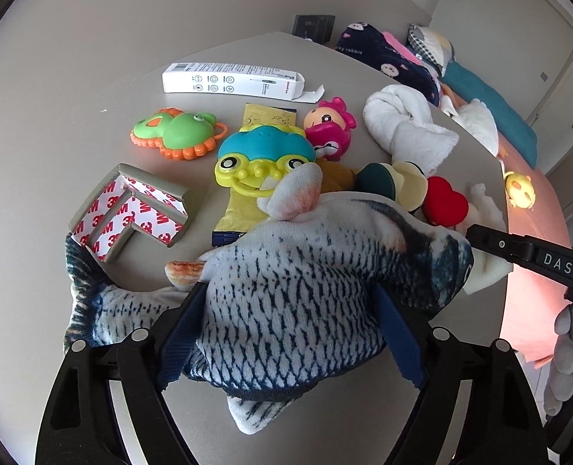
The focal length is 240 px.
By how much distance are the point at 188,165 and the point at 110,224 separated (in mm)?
71

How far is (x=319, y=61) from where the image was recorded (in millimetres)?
292

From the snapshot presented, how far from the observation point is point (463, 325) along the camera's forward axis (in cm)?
13.8

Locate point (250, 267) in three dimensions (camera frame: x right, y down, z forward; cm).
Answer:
(-1.4, 1.4, 9.2)

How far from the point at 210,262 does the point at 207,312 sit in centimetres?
2.2

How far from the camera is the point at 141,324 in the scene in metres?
0.09

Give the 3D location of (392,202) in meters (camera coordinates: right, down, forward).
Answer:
(0.056, -0.016, 0.116)

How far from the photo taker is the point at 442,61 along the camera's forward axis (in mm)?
1063

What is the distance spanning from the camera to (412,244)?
0.11m

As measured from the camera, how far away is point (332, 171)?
14.0 centimetres

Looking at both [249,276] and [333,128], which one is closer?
[249,276]

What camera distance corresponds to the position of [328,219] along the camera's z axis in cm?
9.8

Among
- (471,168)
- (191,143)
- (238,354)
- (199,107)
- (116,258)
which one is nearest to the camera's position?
(238,354)

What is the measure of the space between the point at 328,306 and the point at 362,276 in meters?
0.02

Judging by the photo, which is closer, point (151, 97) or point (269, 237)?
point (269, 237)

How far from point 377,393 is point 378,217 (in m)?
0.10

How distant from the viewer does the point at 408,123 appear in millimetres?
168

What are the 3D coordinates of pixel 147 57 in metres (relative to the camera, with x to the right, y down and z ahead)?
(-0.182, -0.224, 0.206)

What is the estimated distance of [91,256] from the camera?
0.346 feet

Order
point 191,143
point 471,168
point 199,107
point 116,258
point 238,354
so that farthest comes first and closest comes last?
point 471,168, point 199,107, point 191,143, point 116,258, point 238,354

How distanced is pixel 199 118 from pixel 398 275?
15.9cm

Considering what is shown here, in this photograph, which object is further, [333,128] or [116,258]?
[333,128]

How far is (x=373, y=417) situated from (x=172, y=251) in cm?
15.6
